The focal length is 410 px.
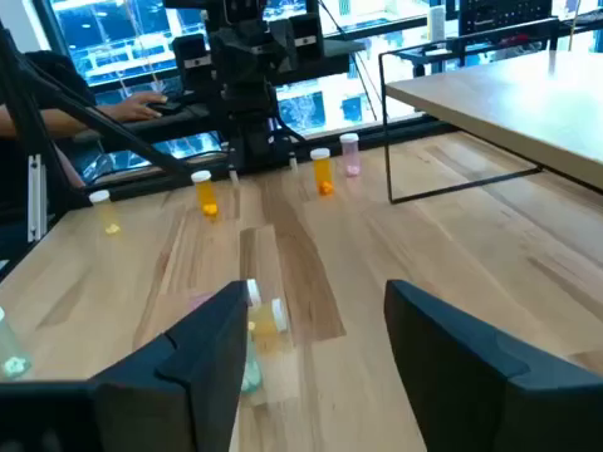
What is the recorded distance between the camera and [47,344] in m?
0.372

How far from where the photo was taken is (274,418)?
10.49 inches

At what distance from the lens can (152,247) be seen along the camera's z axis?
20.43 inches

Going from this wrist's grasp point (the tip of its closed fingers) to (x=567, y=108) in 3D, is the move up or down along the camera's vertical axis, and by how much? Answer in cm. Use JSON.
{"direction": "up", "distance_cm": 9.4}

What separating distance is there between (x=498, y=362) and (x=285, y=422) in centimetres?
22.8

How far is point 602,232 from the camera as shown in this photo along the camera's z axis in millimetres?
394

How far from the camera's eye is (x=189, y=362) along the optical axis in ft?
0.206

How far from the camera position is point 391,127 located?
2.533ft

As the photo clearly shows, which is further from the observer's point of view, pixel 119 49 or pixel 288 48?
pixel 119 49

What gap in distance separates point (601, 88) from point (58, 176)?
2.411ft

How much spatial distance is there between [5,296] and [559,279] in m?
0.580

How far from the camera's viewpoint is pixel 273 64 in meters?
0.528

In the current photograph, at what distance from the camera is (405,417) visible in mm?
254

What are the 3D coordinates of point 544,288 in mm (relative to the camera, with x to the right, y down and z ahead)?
(198, 51, 338)

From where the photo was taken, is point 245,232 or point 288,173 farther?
point 288,173

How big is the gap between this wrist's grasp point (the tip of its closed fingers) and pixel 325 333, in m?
0.231

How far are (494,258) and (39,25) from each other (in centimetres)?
372.8

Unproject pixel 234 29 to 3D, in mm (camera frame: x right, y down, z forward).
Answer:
(-86, -252, 516)

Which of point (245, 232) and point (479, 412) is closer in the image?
point (479, 412)

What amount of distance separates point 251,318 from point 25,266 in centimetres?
37.4

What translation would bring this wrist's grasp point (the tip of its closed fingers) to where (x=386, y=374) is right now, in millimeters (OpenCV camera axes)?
(53, 85, 176)

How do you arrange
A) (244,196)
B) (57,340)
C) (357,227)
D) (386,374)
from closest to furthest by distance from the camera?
(386,374) < (57,340) < (357,227) < (244,196)

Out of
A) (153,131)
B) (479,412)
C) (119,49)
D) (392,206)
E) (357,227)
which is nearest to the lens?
(479,412)

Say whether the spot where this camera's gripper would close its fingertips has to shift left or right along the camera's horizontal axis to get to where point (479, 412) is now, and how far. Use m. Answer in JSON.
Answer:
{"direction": "right", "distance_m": 0.022}

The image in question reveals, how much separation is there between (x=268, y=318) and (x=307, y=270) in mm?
87

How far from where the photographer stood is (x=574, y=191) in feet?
1.558

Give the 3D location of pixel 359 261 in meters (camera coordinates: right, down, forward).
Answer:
(0.059, 0.036, 0.416)
